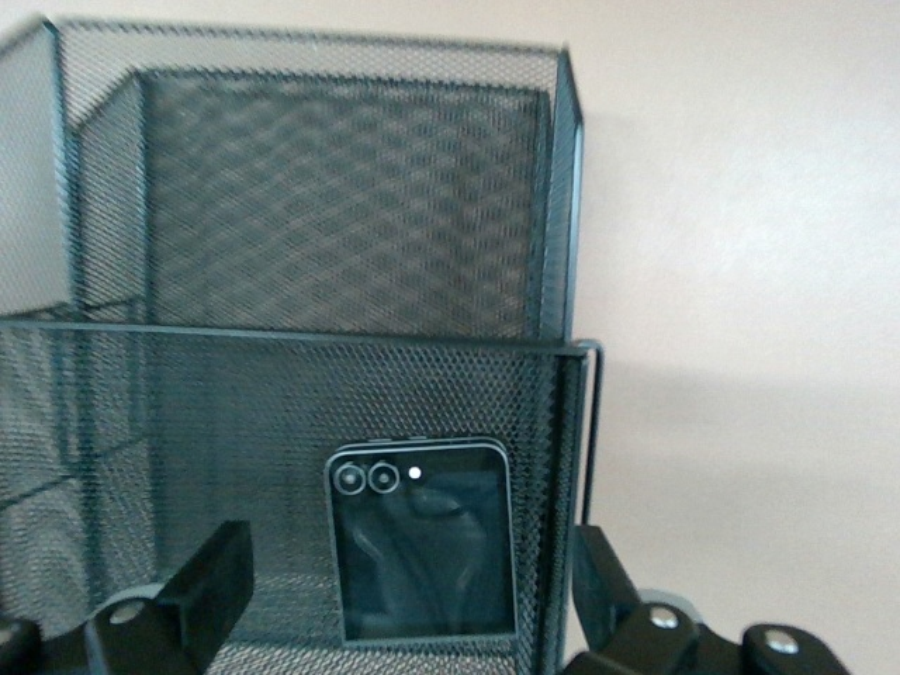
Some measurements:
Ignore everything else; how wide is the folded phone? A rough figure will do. 0.07 m
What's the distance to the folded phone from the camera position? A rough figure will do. 0.21 m
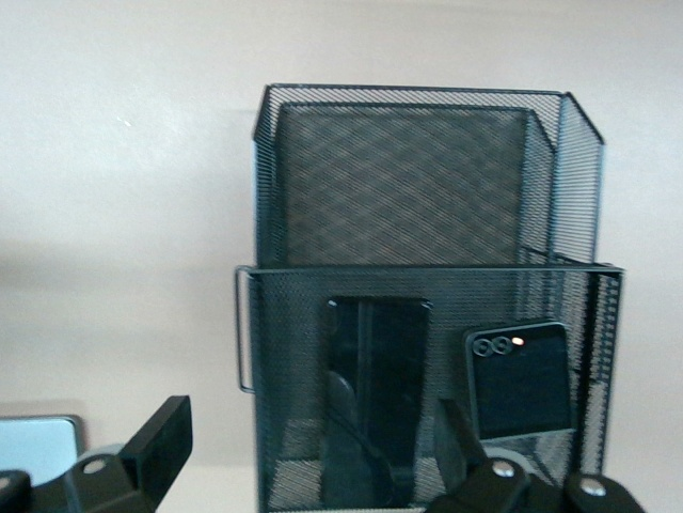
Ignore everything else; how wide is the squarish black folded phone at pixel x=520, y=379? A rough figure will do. 0.07 m
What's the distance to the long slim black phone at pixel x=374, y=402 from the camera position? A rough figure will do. 0.29 m
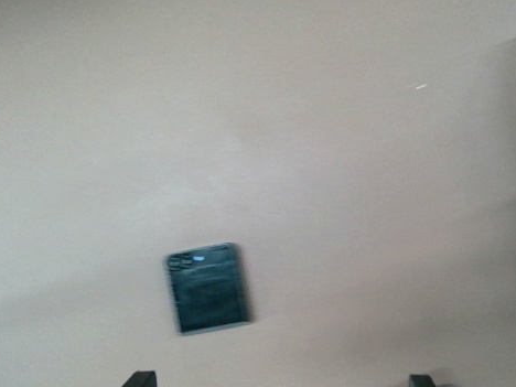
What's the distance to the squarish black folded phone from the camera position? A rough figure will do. 0.44 m
